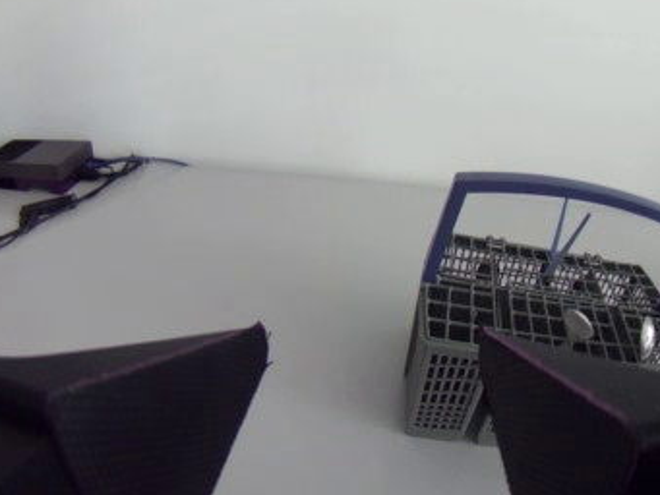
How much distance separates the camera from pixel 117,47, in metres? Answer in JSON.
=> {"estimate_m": 0.681}
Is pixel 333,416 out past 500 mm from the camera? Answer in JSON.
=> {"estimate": false}
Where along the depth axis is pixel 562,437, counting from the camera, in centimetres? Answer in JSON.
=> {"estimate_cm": 4.8}
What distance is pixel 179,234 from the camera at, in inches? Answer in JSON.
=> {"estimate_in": 23.2}
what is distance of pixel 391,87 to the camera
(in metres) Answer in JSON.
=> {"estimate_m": 0.675}
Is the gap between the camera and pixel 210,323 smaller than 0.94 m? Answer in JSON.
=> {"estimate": true}
